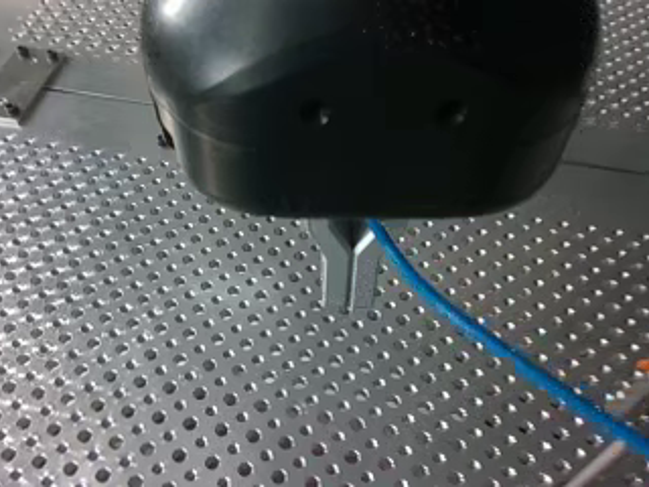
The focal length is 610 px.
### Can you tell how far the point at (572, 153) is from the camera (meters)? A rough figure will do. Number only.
0.53

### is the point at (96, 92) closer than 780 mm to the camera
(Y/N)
Y

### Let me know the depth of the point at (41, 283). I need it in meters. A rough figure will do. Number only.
0.43

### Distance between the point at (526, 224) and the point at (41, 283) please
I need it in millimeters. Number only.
362

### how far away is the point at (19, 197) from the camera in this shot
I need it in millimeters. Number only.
483

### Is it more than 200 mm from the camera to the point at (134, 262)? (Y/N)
Y

